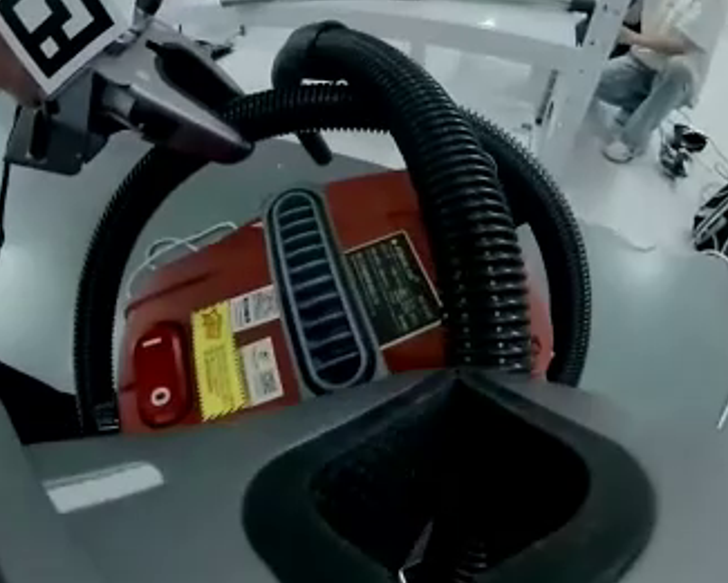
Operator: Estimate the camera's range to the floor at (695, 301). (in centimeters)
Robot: 52.2
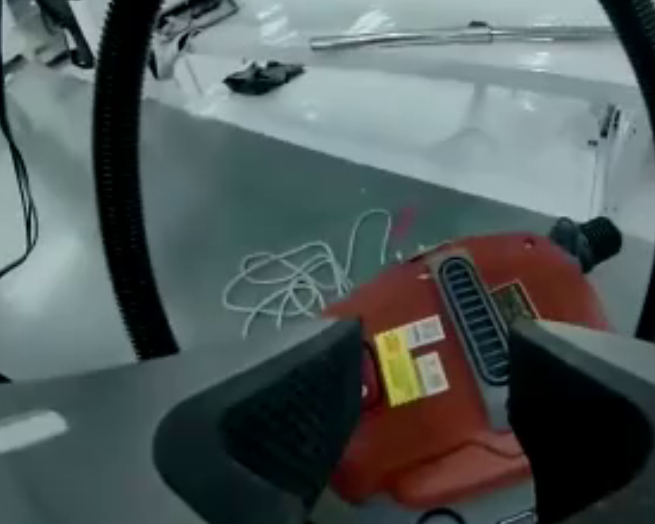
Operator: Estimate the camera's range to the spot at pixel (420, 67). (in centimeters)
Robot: 68.2
